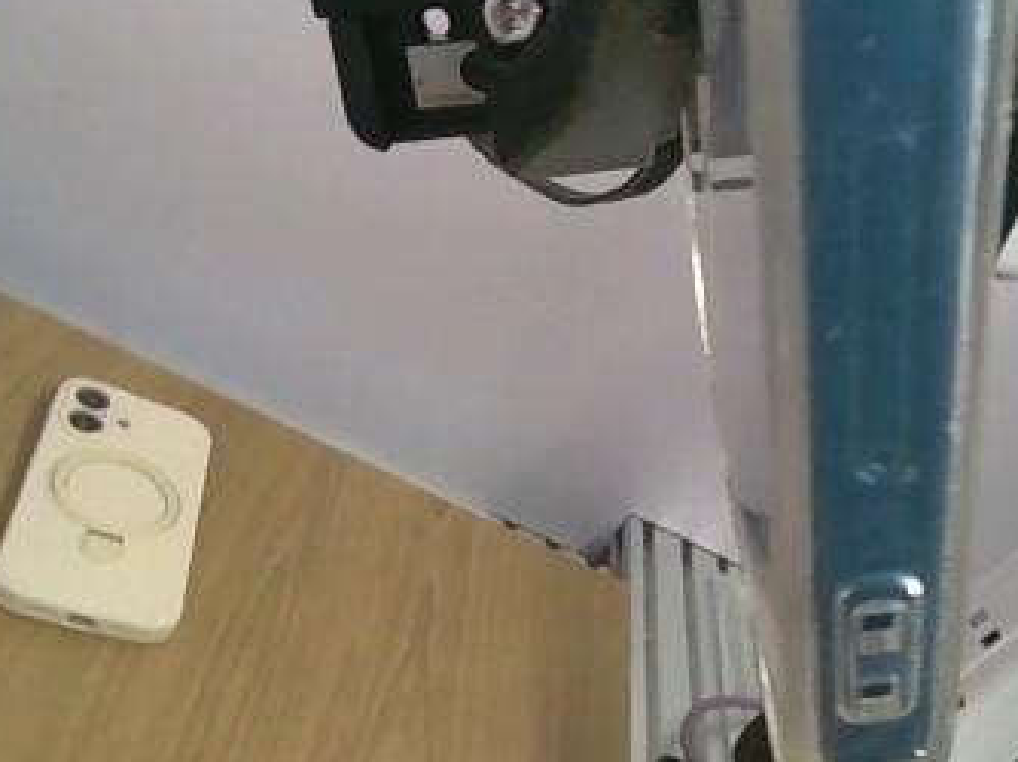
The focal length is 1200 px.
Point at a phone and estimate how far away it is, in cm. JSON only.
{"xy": [99, 537], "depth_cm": 52.1}
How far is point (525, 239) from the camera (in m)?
0.693
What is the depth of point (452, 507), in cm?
70.2
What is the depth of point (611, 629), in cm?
69.9
